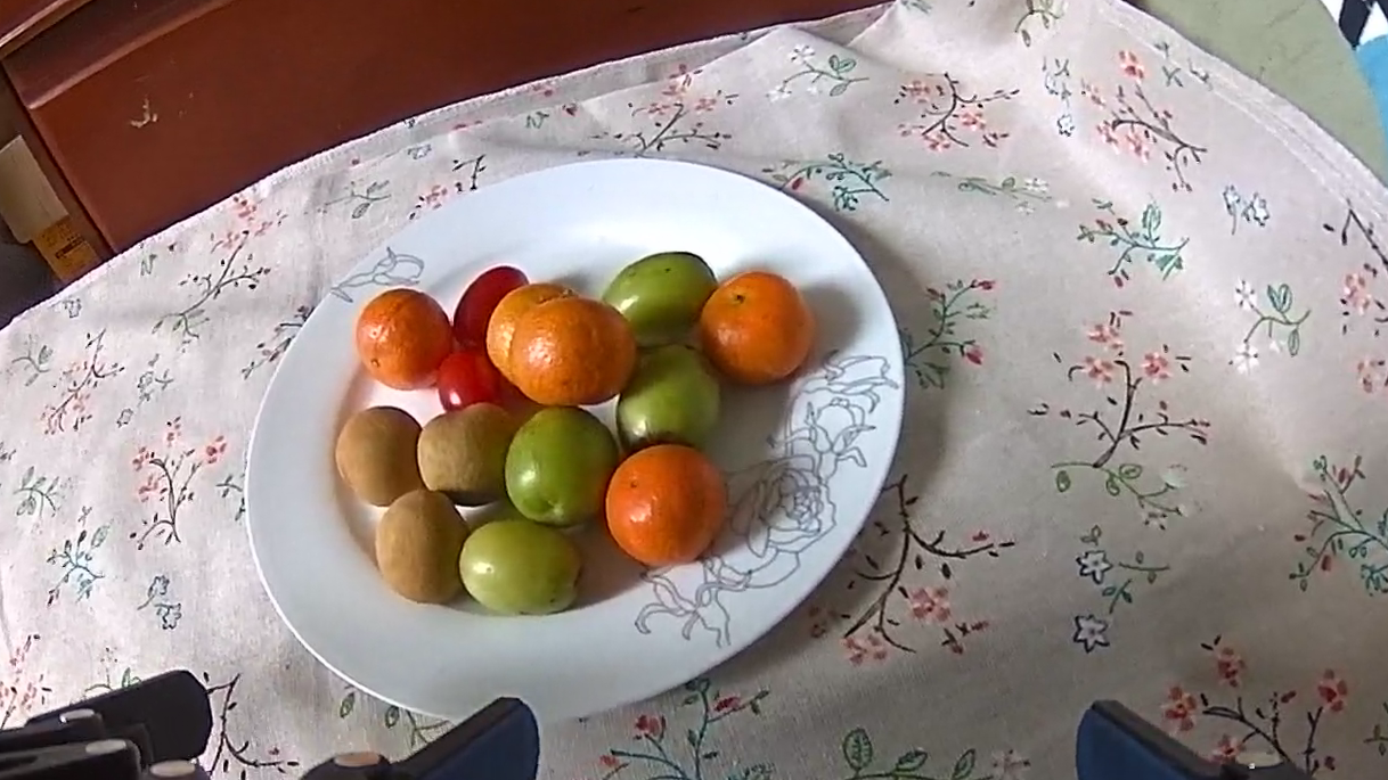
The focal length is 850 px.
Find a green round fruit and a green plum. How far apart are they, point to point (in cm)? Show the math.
Green round fruit: pixel (516, 563), depth: about 19.6 cm
Green plum: pixel (661, 290), depth: about 23.2 cm
Difference in the image plane: about 8.0 cm
Depth difference = 23.2 - 19.6 = 3.6 cm
Total distance = sqrt(difference in the image plane^2 + depth difference^2) = sqrt(8.0^2 + 3.6^2) = 8.8 cm
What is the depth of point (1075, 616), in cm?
20.3
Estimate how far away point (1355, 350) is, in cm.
19.4
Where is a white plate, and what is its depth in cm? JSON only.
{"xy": [801, 450], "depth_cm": 22.6}
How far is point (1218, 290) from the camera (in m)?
0.252
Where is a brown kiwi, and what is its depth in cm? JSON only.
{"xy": [421, 532], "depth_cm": 19.7}
